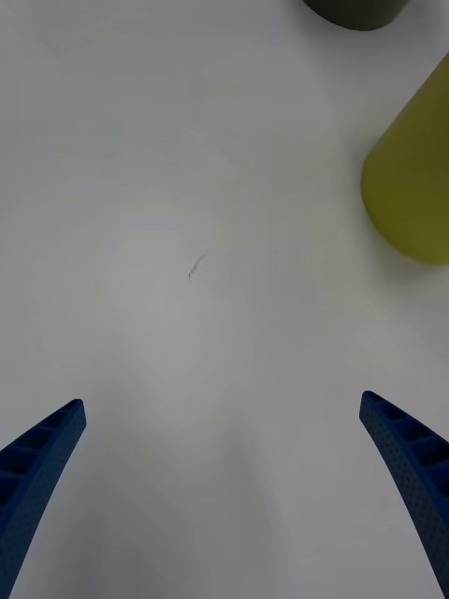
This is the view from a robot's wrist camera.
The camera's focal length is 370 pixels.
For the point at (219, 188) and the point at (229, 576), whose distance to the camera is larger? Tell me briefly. The point at (219, 188).
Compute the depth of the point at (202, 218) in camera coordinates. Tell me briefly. Depth: 33.3 centimeters.
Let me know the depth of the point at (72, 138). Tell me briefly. 32.0 centimeters from the camera.
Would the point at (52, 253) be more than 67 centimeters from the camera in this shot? no
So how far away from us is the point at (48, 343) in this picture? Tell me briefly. About 28.2 centimeters.
